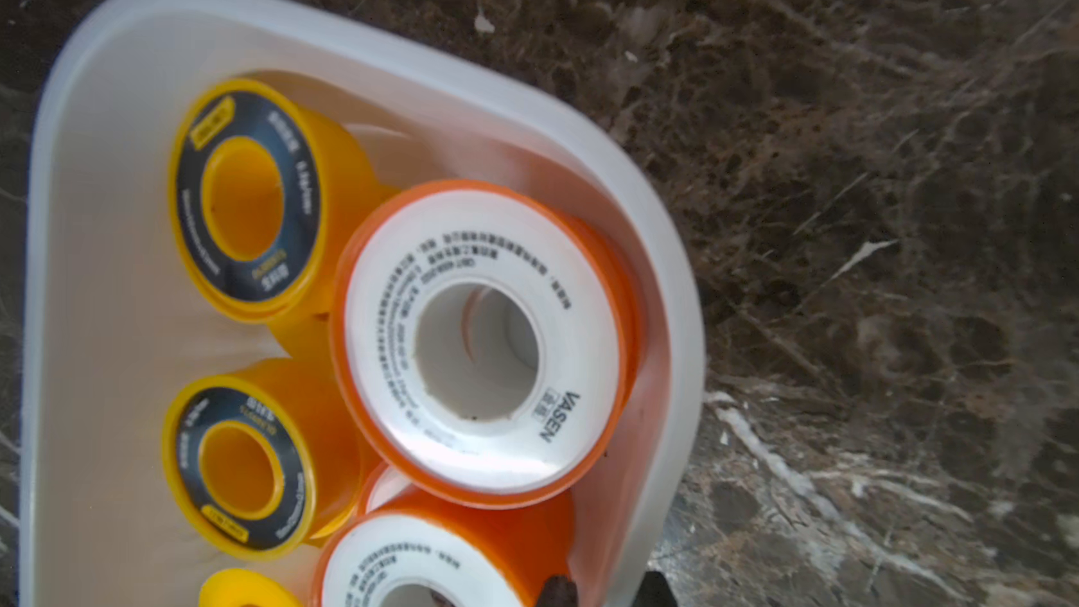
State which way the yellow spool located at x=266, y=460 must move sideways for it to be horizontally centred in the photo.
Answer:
right
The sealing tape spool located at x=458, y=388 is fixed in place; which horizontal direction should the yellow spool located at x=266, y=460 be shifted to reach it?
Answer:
right
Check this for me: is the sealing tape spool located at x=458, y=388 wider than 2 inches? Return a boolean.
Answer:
true
